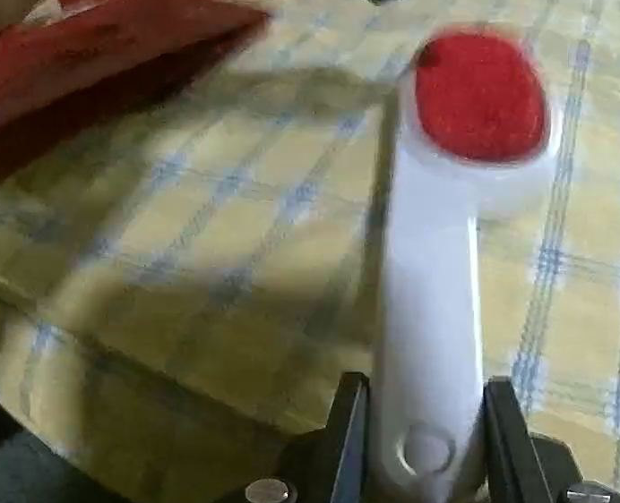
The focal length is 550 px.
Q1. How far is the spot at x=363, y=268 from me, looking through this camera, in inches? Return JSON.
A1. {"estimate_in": 6.5}

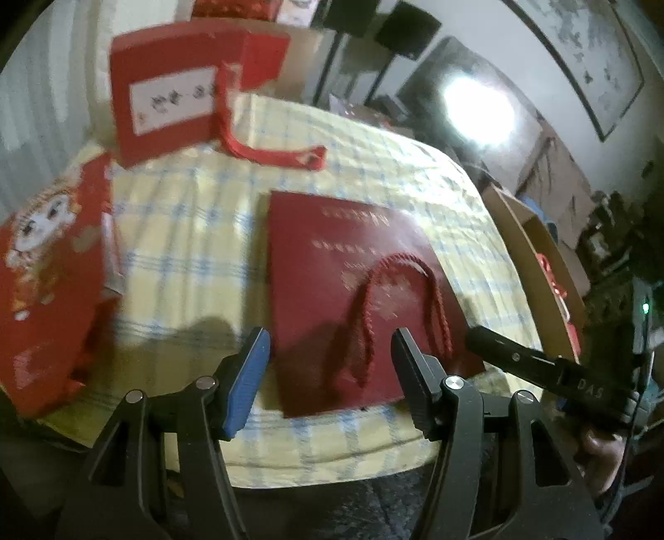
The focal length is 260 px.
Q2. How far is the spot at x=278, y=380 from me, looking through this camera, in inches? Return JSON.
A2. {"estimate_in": 4.9}

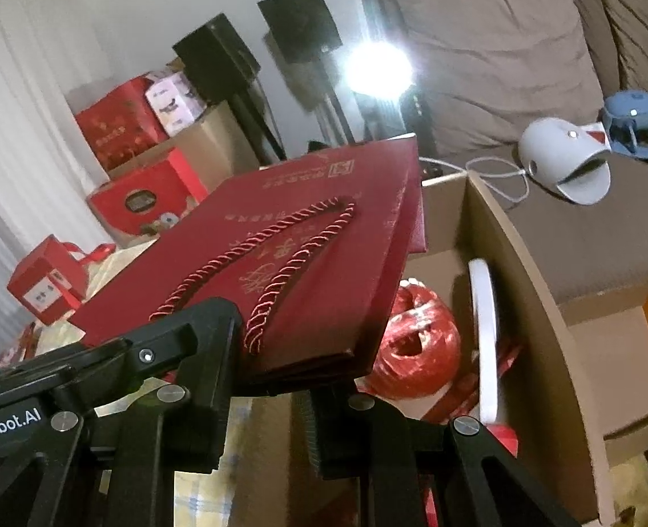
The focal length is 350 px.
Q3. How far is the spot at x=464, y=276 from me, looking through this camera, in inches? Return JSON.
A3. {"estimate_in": 16.5}

